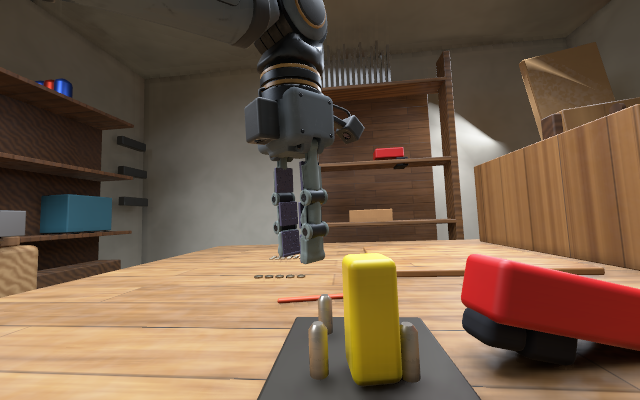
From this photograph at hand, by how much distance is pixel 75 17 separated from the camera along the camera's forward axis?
89.54 inches

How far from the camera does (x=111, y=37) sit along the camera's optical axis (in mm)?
2533

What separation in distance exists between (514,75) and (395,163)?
6.840ft

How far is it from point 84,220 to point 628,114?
305.9 cm

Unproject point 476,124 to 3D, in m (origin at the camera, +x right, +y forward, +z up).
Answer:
(1.820, 2.802, 0.878)

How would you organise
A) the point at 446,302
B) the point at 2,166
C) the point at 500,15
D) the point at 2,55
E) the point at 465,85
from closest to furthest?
the point at 446,302 → the point at 2,166 → the point at 2,55 → the point at 500,15 → the point at 465,85

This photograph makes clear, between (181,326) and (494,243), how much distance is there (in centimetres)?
155.9

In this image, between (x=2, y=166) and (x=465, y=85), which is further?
(x=465, y=85)

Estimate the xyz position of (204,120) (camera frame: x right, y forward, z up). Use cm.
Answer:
(-151.0, 315.1, 103.9)

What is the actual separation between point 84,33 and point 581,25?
205.44 inches

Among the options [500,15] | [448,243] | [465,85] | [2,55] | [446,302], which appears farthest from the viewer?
[465,85]

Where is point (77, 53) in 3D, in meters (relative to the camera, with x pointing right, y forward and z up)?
(-2.464, 2.449, 1.488)

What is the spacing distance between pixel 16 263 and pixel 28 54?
6.829 ft

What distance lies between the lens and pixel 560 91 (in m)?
1.887

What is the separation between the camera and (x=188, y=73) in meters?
3.194

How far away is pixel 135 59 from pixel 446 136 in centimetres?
358.5

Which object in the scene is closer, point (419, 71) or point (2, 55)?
point (2, 55)

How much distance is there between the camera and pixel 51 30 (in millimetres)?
2234

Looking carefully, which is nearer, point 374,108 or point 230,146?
point 374,108

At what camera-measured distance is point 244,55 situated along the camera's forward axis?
9.458ft

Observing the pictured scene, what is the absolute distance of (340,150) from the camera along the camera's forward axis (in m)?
2.639

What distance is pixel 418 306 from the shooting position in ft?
1.615

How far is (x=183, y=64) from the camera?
300.8 cm
